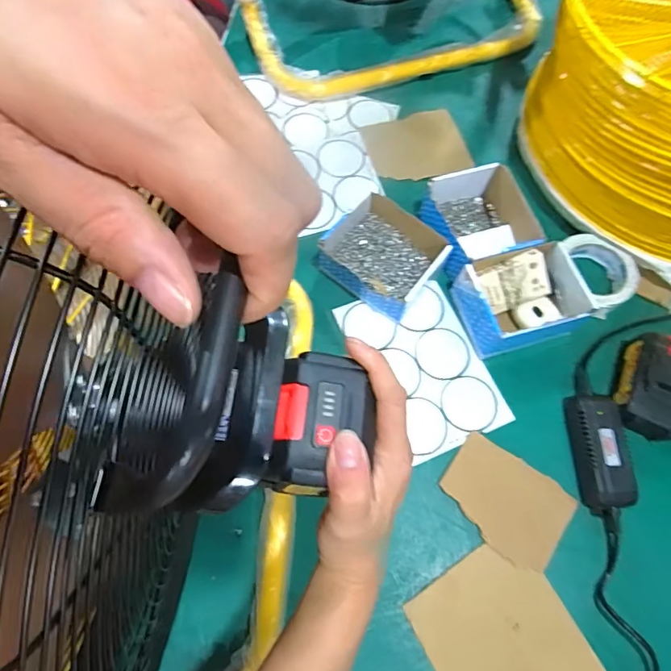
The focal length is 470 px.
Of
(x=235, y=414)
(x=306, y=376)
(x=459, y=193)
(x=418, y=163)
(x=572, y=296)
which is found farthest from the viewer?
(x=418, y=163)

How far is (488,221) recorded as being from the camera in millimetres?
652

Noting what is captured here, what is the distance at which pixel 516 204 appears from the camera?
0.64 m

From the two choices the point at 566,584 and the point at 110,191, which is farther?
the point at 566,584

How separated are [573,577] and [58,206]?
2.022ft

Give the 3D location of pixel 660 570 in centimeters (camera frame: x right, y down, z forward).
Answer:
(37.6, 27.2, 54.4)

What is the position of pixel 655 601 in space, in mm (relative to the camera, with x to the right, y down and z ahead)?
(363, 301, 533)

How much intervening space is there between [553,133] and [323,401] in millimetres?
547

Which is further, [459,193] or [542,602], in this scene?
[459,193]

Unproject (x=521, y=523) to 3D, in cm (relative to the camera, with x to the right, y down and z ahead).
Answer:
(20.7, 20.9, 52.3)

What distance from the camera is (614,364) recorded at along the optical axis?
1.939ft

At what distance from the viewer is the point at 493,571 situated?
50.6cm

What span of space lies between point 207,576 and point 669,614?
513mm

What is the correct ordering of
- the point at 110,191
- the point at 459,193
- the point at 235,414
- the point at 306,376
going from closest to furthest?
the point at 110,191
the point at 235,414
the point at 306,376
the point at 459,193

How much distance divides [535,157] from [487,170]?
99 mm

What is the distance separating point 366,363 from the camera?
27.2 centimetres

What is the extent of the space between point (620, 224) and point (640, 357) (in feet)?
0.59

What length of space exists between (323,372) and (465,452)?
347 mm

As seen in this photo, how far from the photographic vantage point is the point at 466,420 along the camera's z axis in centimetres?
56.8

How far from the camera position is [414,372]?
589 millimetres

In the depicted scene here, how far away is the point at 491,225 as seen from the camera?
648 millimetres

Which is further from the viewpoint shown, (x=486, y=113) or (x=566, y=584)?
(x=486, y=113)

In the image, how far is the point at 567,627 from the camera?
491 millimetres
